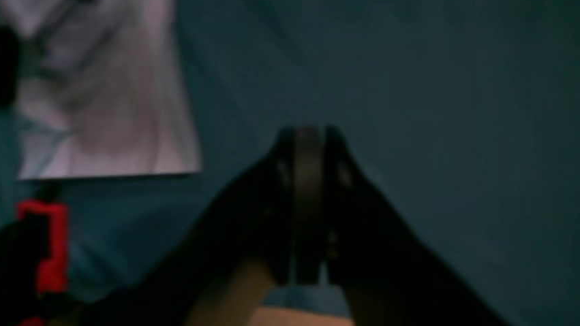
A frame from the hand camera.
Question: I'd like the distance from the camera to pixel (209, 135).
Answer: 7.6 inches

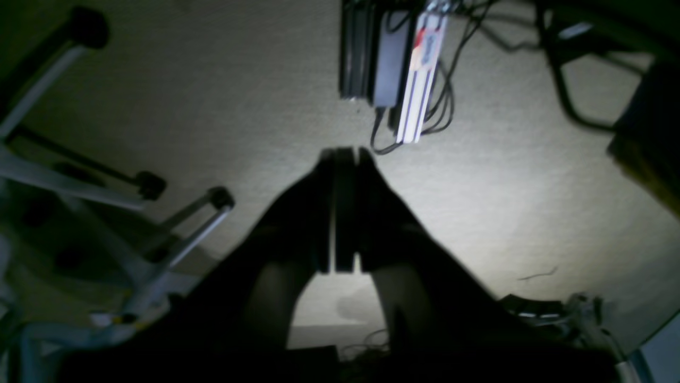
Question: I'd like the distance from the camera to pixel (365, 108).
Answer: 30.6 inches

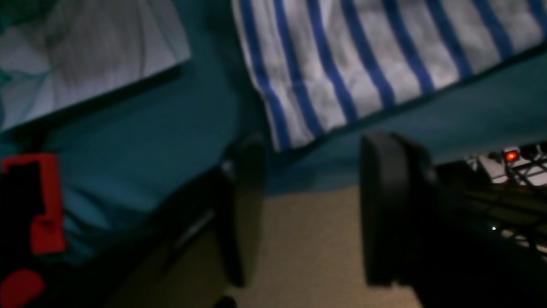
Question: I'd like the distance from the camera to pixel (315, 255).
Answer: 37.4 inches

